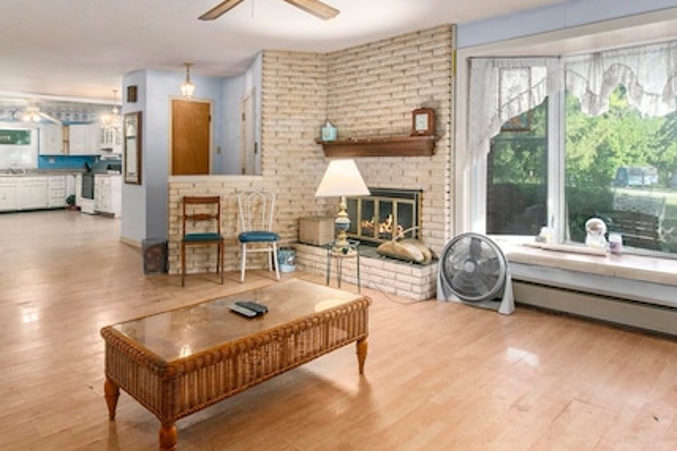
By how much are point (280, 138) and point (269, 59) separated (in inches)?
36.0

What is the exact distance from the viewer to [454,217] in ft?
15.0

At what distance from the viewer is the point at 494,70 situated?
14.1 feet

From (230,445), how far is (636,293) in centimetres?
317

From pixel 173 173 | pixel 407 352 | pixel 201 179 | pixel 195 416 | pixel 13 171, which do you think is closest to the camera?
pixel 195 416

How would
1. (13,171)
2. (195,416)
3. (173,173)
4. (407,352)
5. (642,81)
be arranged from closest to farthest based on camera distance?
(195,416)
(407,352)
(642,81)
(173,173)
(13,171)

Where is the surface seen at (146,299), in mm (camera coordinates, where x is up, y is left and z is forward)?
(-668, 1753, 4177)

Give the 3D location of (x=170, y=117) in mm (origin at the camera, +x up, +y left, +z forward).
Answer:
(1575, 2469, 6551)

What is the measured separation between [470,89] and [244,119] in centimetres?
335

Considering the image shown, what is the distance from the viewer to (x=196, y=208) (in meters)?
5.19

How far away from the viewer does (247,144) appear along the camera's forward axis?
6455 mm

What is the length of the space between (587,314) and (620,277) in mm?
386

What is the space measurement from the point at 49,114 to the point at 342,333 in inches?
442

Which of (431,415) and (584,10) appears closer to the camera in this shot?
(431,415)

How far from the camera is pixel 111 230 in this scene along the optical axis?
8.20 metres

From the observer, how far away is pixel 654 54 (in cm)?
378

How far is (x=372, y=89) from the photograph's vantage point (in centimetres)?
502

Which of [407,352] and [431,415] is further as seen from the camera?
[407,352]

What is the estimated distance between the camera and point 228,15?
13.0ft

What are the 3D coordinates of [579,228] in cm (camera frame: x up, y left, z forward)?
(-1, -212, 437)

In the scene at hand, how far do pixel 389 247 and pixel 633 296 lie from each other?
193cm

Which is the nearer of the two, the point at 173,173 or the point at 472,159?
the point at 472,159

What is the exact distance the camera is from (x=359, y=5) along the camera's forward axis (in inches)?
147
